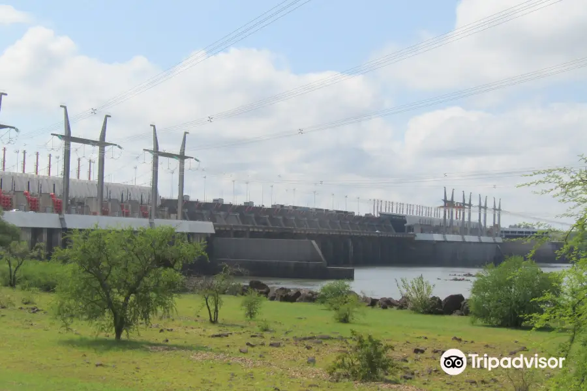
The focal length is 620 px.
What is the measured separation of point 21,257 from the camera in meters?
33.2

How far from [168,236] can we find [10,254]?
20.2m

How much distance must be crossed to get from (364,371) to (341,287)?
19.7 meters

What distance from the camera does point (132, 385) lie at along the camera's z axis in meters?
11.1

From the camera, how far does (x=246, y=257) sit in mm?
77625

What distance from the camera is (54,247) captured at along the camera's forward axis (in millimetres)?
18016

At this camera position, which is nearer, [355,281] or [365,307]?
[365,307]

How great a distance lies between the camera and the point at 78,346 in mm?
15312

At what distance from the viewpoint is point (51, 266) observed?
3325cm

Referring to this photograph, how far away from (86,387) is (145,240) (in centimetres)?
630

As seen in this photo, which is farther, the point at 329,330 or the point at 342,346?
the point at 329,330

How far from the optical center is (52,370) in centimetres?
1214

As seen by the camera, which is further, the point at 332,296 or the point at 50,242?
the point at 50,242

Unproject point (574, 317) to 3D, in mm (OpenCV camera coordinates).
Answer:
(2704, 1171, 6012)

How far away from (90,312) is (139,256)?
6.15 feet

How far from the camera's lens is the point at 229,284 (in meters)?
25.5

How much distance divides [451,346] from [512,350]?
1.74 meters

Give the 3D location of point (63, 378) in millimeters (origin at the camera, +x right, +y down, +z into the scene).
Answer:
(-4177, 3336, 11344)

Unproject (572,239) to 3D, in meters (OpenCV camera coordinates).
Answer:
(2.75, 0.43, 6.14)

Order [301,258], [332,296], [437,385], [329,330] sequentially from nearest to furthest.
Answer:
1. [437,385]
2. [329,330]
3. [332,296]
4. [301,258]

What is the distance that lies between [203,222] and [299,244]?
12.3 meters

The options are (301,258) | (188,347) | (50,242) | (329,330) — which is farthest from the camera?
(301,258)

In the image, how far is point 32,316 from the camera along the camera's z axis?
20.8m
